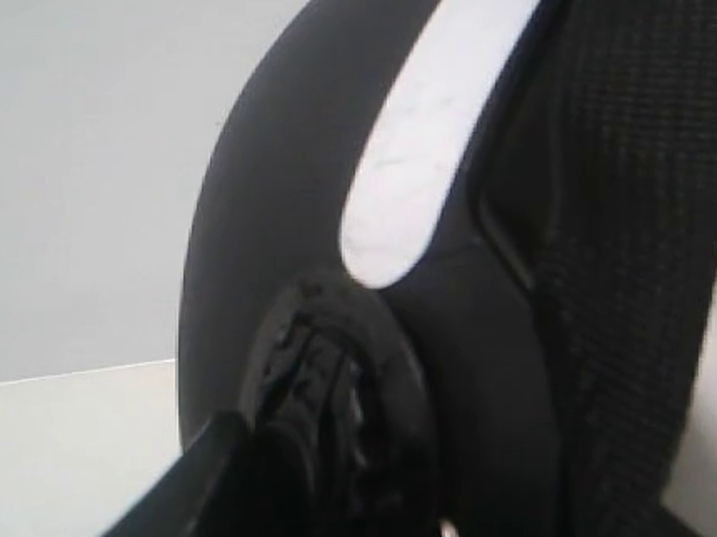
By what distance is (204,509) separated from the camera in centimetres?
8.9

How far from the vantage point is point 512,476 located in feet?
0.284

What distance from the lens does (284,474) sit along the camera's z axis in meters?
0.105

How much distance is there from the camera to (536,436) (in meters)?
0.086
